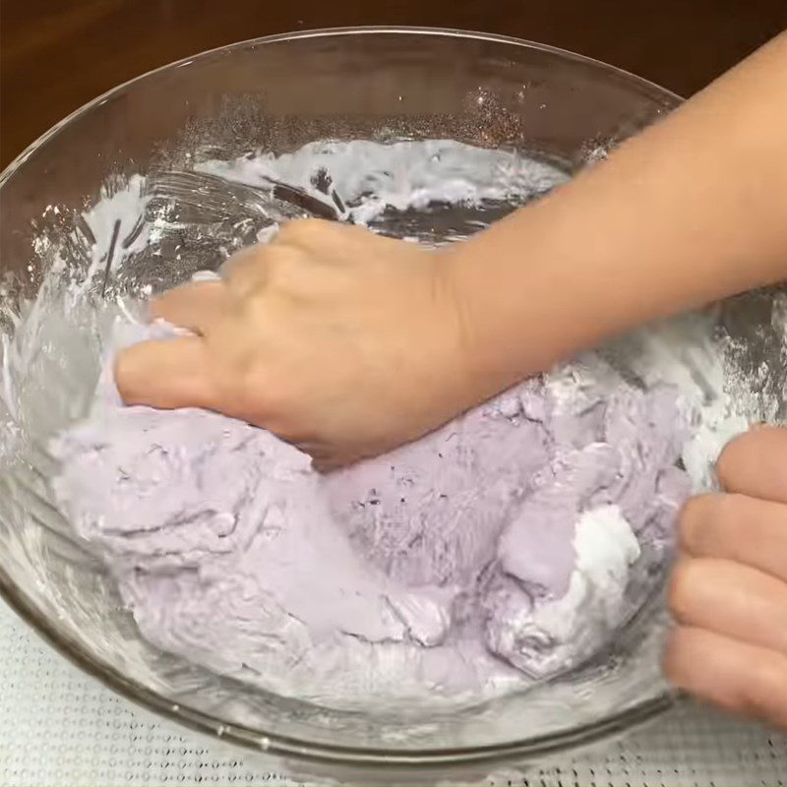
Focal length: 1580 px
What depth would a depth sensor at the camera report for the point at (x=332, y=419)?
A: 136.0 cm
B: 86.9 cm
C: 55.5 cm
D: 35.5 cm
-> C
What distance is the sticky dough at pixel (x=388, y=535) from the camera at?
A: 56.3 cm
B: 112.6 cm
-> A
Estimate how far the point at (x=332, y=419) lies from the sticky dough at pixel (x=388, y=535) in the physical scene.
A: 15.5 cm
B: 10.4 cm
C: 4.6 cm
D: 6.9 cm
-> C
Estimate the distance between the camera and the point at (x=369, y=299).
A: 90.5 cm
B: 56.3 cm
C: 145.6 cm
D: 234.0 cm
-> B
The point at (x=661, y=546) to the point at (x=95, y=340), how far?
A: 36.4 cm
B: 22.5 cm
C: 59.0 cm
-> B
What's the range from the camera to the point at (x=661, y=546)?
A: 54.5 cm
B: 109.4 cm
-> A
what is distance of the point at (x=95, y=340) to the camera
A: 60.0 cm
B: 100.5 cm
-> A
